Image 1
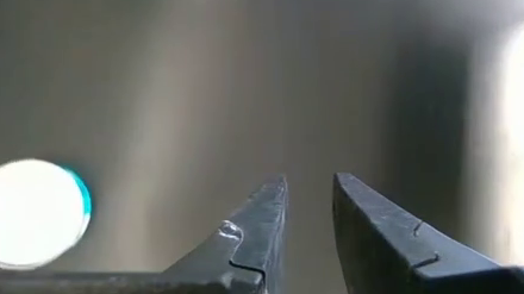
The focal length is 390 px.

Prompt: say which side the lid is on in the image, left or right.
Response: left

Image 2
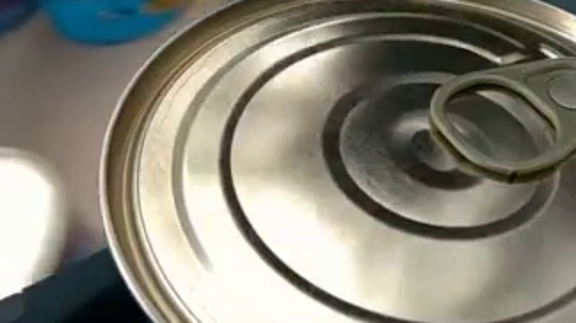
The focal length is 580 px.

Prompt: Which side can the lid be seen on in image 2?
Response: right

